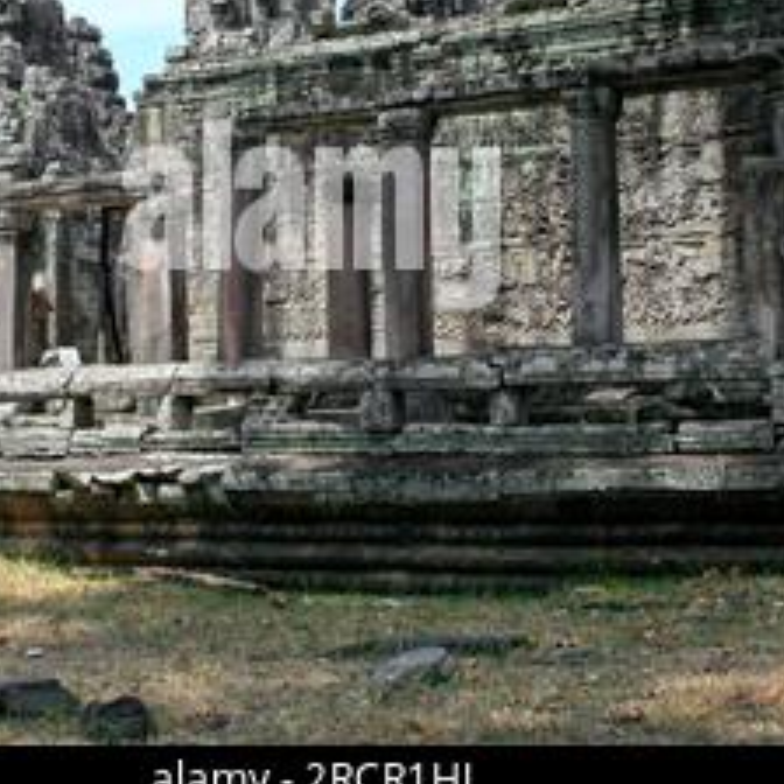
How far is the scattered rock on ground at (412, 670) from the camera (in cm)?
764.5
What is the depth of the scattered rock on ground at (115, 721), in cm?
662.9
